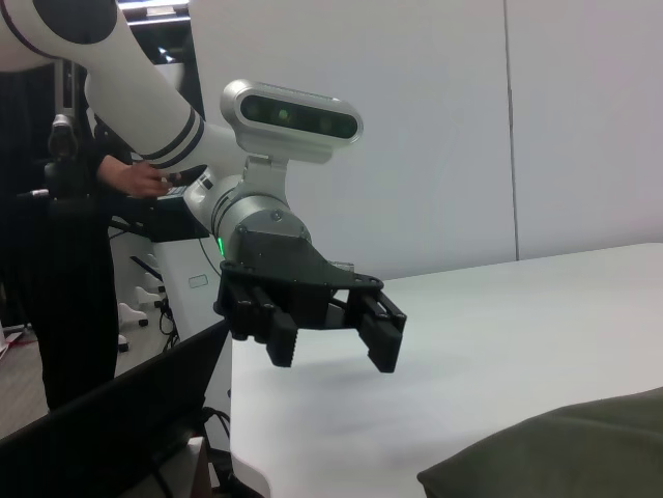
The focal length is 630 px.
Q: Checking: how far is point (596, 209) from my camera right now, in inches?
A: 34.0 inches from the camera.
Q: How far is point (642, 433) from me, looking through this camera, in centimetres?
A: I'd say 34.1 centimetres.
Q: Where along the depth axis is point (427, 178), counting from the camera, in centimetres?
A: It's roughly 82.8 centimetres from the lens.
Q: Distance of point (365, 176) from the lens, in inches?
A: Point (365, 176) sits about 32.2 inches away.
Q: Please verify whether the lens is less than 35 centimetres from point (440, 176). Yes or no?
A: No
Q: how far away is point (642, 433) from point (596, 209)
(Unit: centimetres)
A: Around 57.8 centimetres, point to point.
